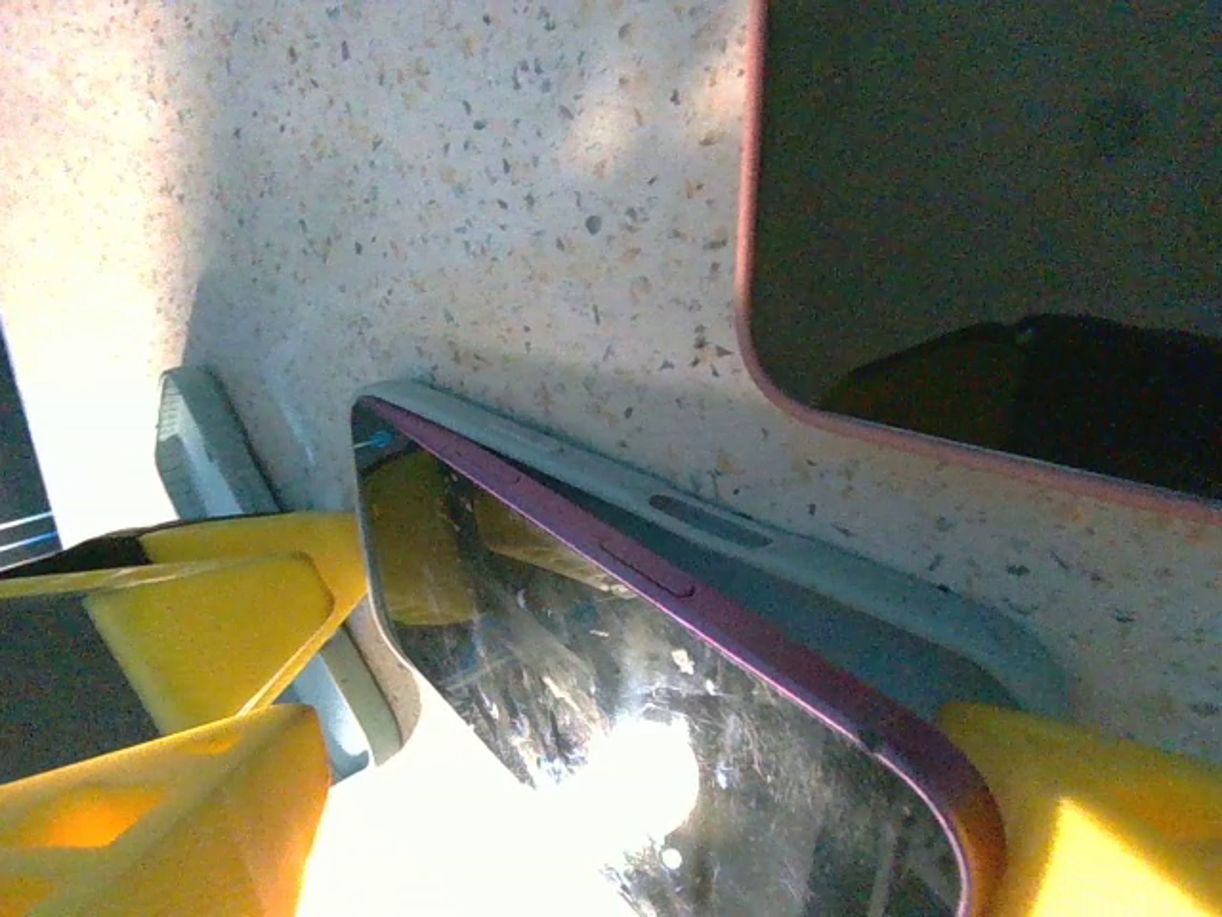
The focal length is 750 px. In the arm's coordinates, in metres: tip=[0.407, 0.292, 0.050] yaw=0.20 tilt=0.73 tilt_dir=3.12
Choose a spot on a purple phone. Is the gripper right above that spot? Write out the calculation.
Purple phone: at (760, 784)
Where the gripper would land: (677, 703)
Offset right in the image ~ 0.014 m
Offset up in the image ~ -0.005 m
Image right, in the arm's axes = (cos(yaw), sin(yaw)) = (cos(0.20), sin(0.20)) = (0.980, 0.199)
Image up, in the arm's axes = (-sin(yaw), cos(yaw)) = (-0.199, 0.980)
Move = offset right * image right + offset up * image up = 0.014 * (0.980, 0.199) + (-0.005) * (-0.199, 0.980) = (0.015, -0.002) m
Goal = tip + move = (0.407, 0.292) + (0.015, -0.002) = (0.422, 0.290) m
Distance to move = sqrt(0.015**2 + (-0.002)**2) = 0.015 m
Lined up (within 0.02 m)? 0.015 < 0.02, so yes
